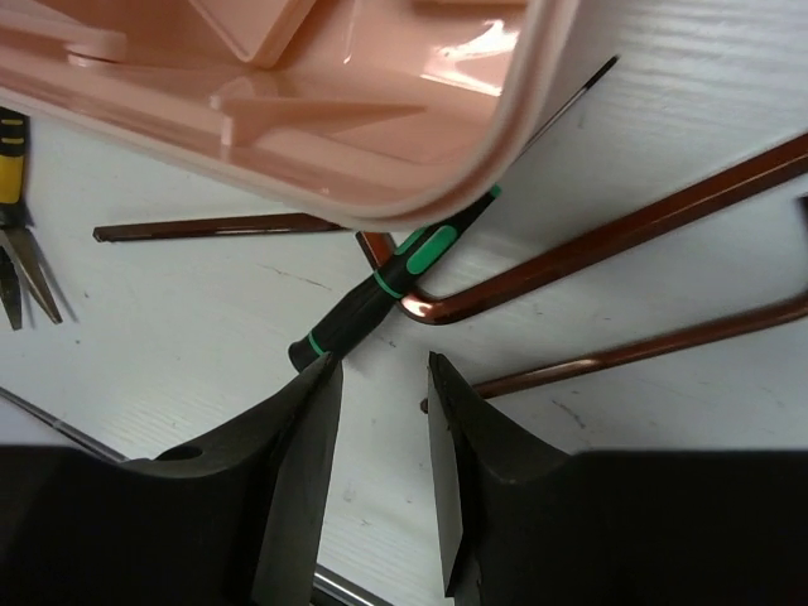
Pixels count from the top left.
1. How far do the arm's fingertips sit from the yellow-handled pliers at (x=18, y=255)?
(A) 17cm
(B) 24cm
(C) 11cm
(B) 24cm
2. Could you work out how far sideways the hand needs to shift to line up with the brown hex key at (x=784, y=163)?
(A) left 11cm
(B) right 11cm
(B) right 11cm
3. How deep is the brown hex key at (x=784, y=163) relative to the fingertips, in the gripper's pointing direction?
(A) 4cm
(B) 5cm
(A) 4cm
